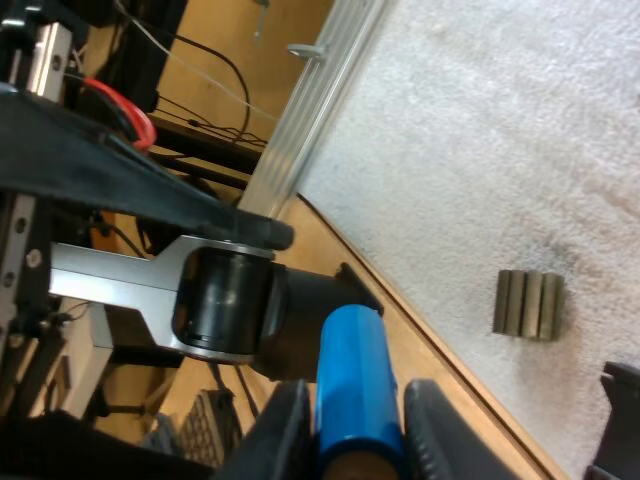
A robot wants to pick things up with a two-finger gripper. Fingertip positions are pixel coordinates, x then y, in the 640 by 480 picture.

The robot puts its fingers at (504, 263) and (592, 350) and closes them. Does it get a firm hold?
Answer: Yes

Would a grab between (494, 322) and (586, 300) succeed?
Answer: Yes

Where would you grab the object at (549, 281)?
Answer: [[532, 355], [541, 261]]

